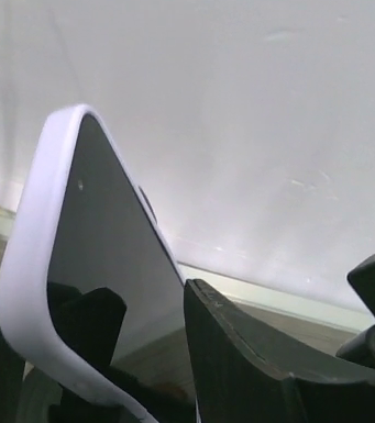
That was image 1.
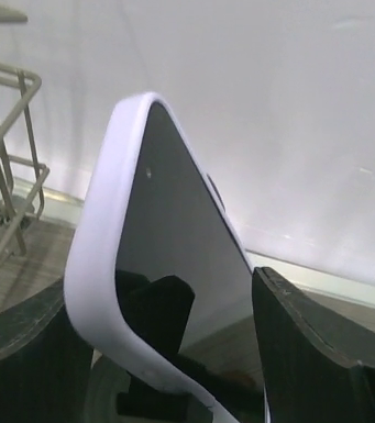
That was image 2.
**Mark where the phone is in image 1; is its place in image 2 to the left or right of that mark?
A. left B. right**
B

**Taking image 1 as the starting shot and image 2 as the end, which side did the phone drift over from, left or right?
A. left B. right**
A

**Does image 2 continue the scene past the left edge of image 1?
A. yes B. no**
A

